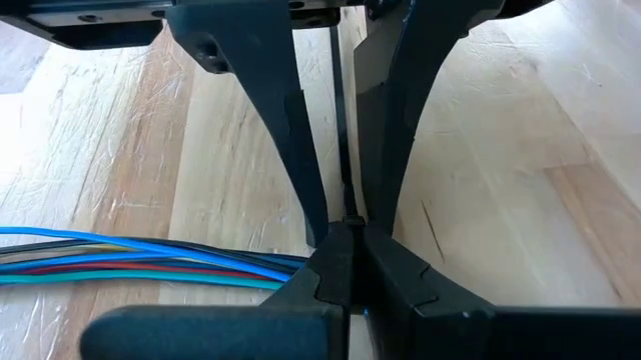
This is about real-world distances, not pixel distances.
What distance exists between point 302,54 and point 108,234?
127 mm

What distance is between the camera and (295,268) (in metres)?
0.108

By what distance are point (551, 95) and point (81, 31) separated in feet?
0.653

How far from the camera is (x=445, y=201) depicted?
125 millimetres

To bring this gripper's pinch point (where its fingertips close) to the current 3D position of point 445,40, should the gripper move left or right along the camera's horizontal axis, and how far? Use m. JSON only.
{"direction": "right", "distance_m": 0.023}

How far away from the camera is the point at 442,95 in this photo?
6.23 inches

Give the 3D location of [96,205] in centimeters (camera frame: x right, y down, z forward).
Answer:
(-8.9, 0.9, 12.6)

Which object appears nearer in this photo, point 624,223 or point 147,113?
point 624,223

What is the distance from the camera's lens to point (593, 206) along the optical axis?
12.2 centimetres

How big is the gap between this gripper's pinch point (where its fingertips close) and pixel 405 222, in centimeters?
2.3

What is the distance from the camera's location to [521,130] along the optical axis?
0.474ft

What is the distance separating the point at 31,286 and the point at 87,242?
0.82 inches

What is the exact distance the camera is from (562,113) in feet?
0.493

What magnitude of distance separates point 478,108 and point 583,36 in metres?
0.095

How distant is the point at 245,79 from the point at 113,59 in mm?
142

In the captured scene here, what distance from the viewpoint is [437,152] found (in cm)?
13.8

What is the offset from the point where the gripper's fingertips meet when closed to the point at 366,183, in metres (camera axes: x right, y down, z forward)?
(0.005, -0.019, 0.002)

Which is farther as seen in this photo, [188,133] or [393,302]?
[188,133]

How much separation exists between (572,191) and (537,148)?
0.074ft

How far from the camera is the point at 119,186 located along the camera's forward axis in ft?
0.430

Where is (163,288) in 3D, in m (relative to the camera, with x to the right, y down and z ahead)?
(-0.053, 0.035, 0.107)

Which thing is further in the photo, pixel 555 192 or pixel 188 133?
pixel 188 133

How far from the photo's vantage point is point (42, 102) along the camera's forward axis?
0.160 meters

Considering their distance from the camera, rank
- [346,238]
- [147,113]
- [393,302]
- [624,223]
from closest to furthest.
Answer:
[393,302] → [346,238] → [624,223] → [147,113]

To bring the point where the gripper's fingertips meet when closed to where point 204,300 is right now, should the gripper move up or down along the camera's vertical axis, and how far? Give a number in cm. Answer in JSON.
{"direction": "down", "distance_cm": 1.9}

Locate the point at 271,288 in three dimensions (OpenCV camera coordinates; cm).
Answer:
(-1.7, 3.4, 10.5)

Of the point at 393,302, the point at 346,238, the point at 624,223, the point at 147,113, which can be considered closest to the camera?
the point at 393,302
